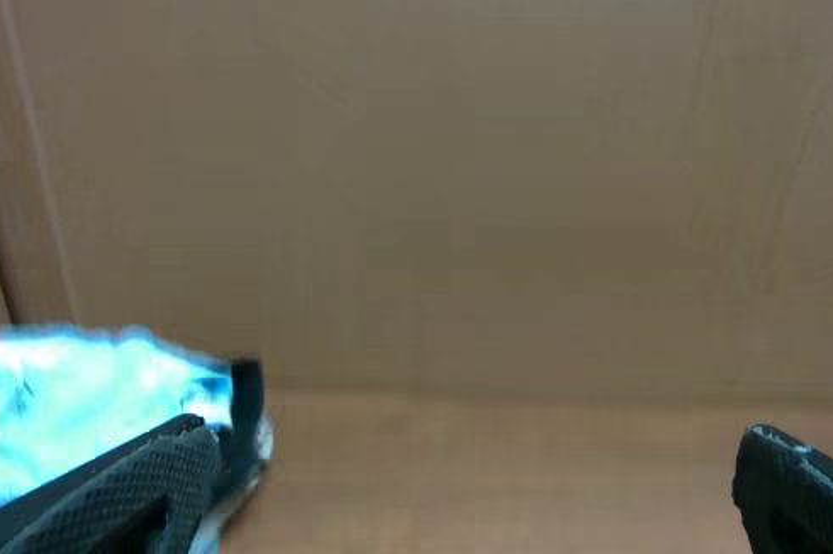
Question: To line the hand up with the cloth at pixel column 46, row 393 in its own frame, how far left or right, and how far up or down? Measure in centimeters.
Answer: 29.5 left; 18.1 down

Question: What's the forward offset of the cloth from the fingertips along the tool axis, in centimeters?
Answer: 22.1

